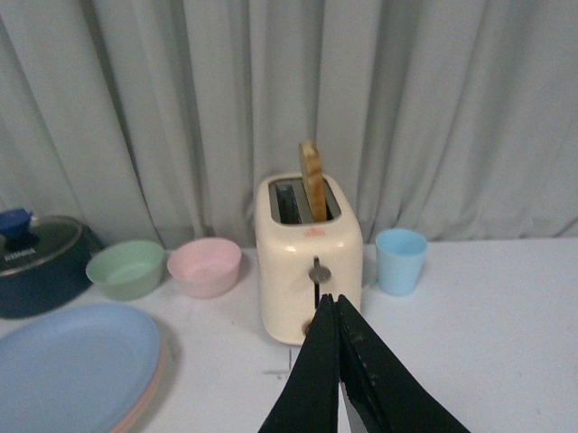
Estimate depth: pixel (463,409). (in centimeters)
The z-distance from the camera to pixel (463,409) is 39.7 centimeters.
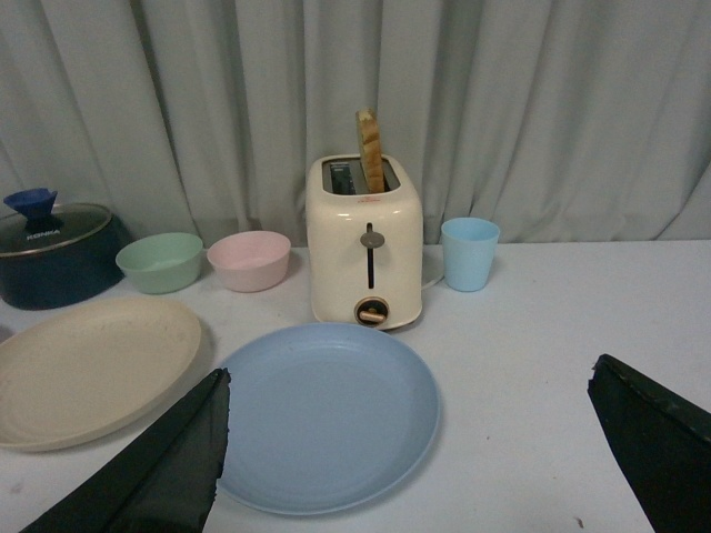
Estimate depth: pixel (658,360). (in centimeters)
The z-distance from the camera to pixel (658,360) is 48.7 centimeters.
